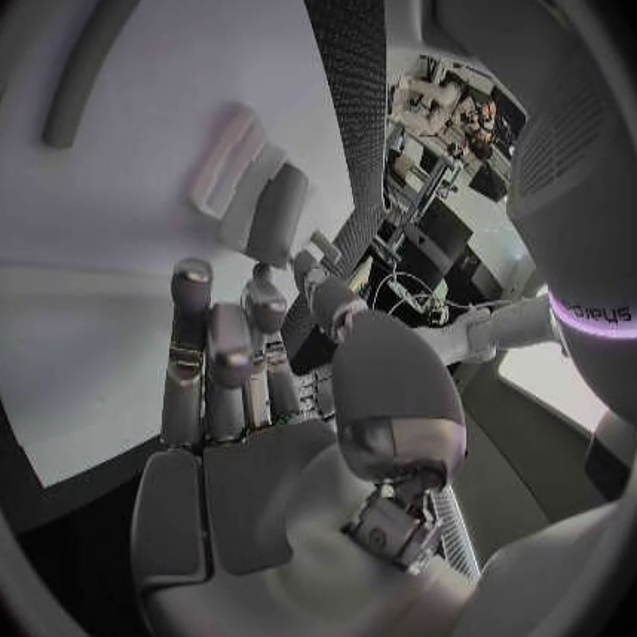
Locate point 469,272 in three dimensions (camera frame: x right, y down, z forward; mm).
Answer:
(2285, -520, 2489)

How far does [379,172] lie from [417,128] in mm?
2040

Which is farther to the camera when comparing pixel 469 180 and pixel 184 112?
pixel 469 180

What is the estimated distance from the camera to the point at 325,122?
144 millimetres

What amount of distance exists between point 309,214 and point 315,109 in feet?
0.331

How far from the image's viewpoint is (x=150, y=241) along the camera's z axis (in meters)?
0.089

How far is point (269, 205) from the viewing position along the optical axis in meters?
0.122

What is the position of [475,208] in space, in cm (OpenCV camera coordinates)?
(235.9, -125.7, 226.6)

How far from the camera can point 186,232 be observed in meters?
0.108

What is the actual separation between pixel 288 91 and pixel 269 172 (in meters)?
0.049

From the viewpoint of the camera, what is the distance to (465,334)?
44.3 centimetres

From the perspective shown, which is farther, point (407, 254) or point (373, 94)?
point (407, 254)

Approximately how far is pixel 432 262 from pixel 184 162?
1.275m

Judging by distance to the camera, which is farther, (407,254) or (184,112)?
(407,254)

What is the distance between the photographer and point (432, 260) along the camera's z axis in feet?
3.505

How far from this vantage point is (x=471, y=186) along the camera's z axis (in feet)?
6.943

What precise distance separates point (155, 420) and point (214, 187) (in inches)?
9.67

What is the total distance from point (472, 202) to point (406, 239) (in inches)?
89.55

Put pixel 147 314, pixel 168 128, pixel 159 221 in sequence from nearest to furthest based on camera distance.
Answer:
pixel 168 128 → pixel 159 221 → pixel 147 314

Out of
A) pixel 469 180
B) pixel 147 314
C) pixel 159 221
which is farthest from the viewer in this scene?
pixel 469 180

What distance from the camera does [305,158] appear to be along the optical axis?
0.155m

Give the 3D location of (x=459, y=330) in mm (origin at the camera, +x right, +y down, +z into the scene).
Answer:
(368, 29, 450)

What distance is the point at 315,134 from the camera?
145 millimetres
